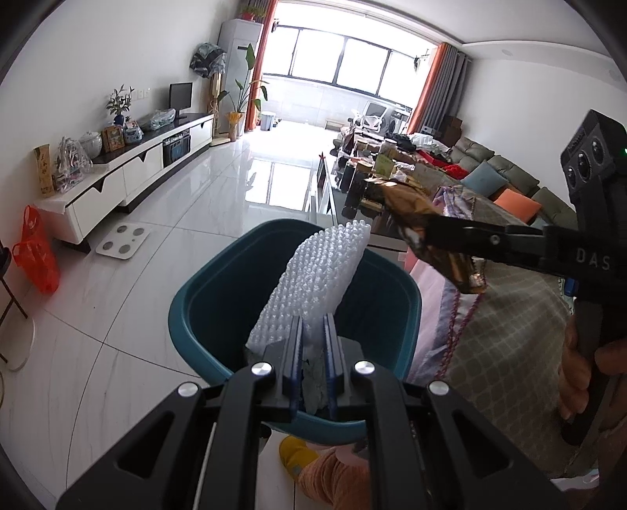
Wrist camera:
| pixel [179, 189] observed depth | 154 cm |
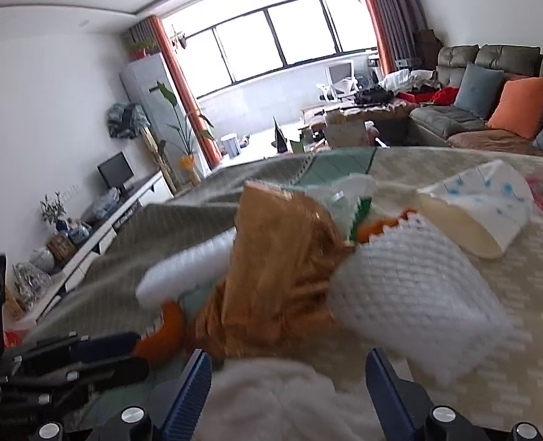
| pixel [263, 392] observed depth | 13 cm |
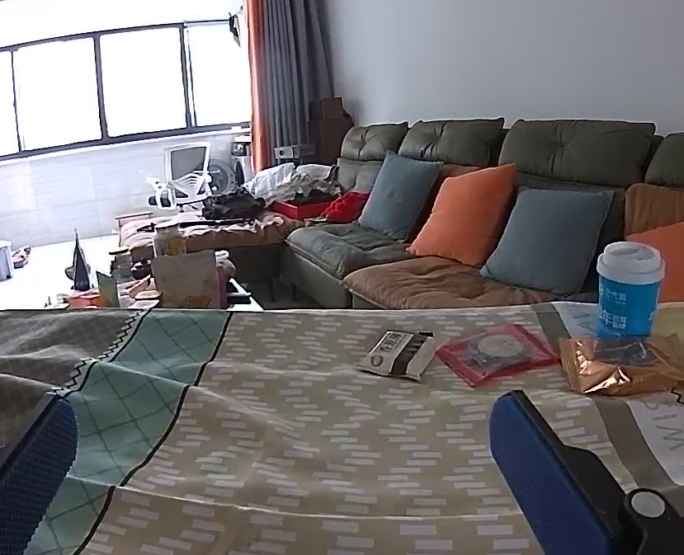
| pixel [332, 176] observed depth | 308 cm |
